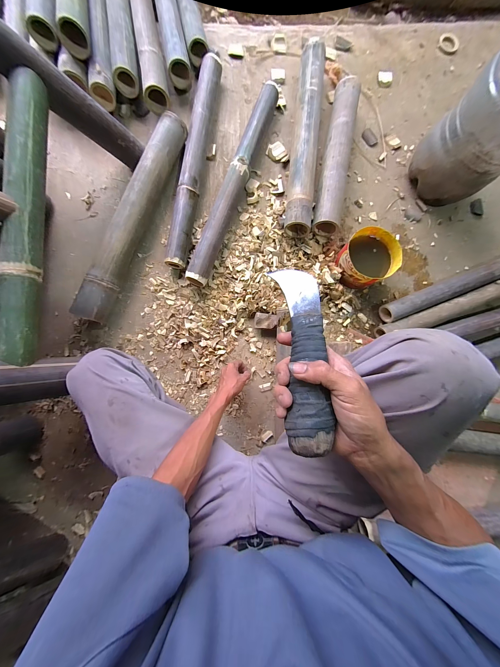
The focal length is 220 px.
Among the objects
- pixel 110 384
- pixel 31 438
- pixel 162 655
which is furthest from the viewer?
pixel 31 438

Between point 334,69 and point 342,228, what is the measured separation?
1.701 feet

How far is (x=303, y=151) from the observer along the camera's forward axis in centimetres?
61.1

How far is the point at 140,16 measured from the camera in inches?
23.30

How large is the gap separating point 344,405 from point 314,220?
1.975ft

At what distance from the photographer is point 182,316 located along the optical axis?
2.052ft

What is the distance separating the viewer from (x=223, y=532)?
1.067ft

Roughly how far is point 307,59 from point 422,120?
434 millimetres

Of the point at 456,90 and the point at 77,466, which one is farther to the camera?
the point at 456,90

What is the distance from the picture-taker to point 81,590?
0.174m

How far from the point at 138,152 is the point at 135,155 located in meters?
0.012

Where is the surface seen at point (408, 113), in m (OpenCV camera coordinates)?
(0.533, -0.741, 0.736)

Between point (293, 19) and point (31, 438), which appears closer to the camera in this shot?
point (31, 438)

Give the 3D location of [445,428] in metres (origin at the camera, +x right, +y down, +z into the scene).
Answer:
(0.186, 0.090, 0.209)

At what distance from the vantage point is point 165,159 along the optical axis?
590mm

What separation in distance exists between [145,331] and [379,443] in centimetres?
60.3

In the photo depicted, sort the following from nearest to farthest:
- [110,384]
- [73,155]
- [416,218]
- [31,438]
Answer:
[110,384] < [31,438] < [73,155] < [416,218]

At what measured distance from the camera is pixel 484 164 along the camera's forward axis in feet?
1.827

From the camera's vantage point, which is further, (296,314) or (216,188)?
(216,188)

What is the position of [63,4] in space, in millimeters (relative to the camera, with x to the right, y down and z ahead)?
(-418, -737, 491)

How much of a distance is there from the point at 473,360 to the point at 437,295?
57.9cm

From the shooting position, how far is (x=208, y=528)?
34.3 cm

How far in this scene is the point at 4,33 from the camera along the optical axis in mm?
375
